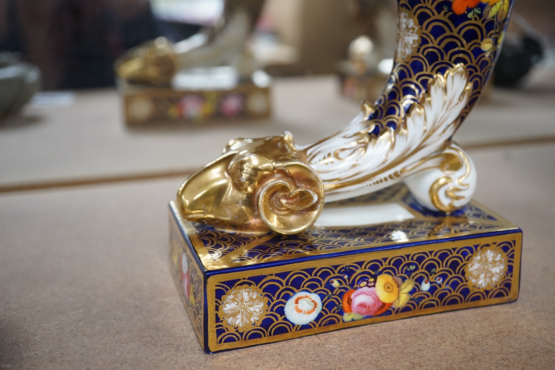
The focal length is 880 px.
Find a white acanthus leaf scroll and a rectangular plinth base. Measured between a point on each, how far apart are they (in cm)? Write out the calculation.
White acanthus leaf scroll: pixel (392, 146), depth ≈ 32.6 cm
Rectangular plinth base: pixel (342, 271), depth ≈ 30.5 cm
Offset in the image plane ≈ 4.9 cm
Depth offset = 32.6 - 30.5 = 2.1 cm
Straight-line distance = √(offset in the image plane² + depth offset²) = √(4.9² + 2.1²) = 5.3 cm
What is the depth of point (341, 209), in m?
0.34
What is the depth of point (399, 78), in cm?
33.2
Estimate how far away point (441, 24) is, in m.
0.32
